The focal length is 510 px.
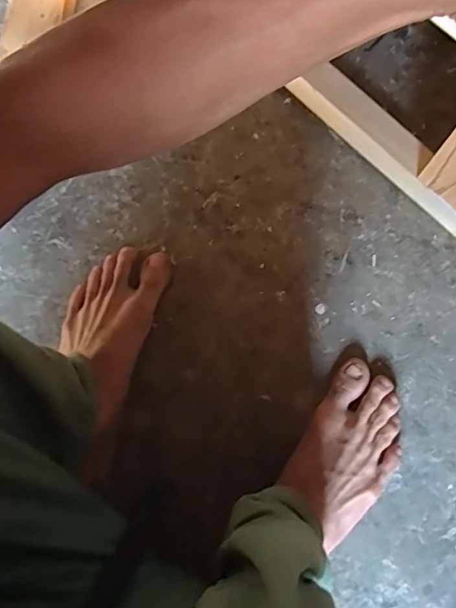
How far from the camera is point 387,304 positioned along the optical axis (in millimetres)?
530

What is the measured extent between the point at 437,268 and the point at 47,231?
1.453 feet

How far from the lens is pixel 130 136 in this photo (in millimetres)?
264

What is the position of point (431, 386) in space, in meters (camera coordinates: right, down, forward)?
(0.213, 0.084, 0.516)

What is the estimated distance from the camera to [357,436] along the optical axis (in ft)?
1.620

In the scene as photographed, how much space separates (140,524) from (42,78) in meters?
0.422

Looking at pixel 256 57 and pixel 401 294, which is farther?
pixel 401 294

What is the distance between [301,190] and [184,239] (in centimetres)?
14.3

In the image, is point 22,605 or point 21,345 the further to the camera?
point 21,345

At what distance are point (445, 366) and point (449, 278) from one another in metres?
0.094

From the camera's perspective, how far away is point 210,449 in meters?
0.548

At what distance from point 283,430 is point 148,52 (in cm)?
39.9

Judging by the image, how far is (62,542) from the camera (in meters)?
0.401

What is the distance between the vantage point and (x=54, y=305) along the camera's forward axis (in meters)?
0.604

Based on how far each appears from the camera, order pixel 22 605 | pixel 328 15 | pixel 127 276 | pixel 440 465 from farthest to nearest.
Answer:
pixel 127 276 > pixel 440 465 > pixel 22 605 > pixel 328 15

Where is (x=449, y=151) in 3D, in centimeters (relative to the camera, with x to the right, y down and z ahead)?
(18.9, -13.0, 39.4)

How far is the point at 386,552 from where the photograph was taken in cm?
50.9

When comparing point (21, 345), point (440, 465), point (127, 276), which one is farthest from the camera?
point (127, 276)

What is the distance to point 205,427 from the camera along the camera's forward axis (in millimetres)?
555

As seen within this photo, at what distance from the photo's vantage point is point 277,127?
0.573 metres

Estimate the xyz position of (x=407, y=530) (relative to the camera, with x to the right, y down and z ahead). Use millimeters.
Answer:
(179, 217, 507)

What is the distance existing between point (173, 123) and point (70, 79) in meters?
0.051

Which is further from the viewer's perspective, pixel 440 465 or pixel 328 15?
pixel 440 465
